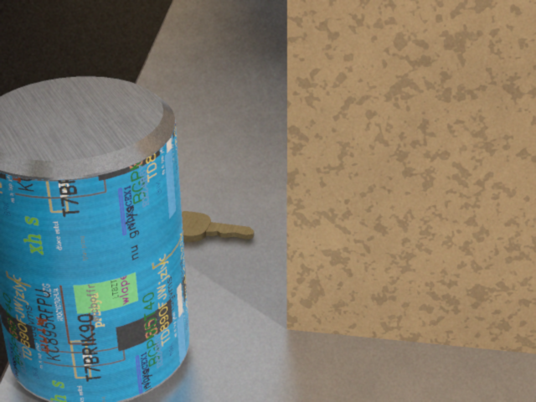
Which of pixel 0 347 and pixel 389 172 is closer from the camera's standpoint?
pixel 389 172

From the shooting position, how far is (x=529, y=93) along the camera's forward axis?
1.143 ft

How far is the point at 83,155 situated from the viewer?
1.077ft

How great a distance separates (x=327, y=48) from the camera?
0.352m

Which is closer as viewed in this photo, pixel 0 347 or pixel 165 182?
pixel 165 182

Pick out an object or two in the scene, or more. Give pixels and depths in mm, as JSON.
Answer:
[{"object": "can", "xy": [90, 239], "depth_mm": 339}]

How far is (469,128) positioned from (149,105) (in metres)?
0.117

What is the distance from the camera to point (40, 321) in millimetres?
359

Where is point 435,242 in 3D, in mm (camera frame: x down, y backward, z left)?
(16, -387, -66)

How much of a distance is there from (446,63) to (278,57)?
328 millimetres

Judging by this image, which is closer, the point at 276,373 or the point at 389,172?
the point at 389,172

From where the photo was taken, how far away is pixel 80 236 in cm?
33.7

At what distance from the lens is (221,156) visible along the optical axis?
1.810ft

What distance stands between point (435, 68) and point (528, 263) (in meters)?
0.090

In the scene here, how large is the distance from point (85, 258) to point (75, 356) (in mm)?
44

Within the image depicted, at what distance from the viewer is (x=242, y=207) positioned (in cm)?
50.6

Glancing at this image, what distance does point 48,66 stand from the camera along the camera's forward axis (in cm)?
280.4

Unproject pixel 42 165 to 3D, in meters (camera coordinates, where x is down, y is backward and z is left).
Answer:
(-0.012, -0.325, 0.074)
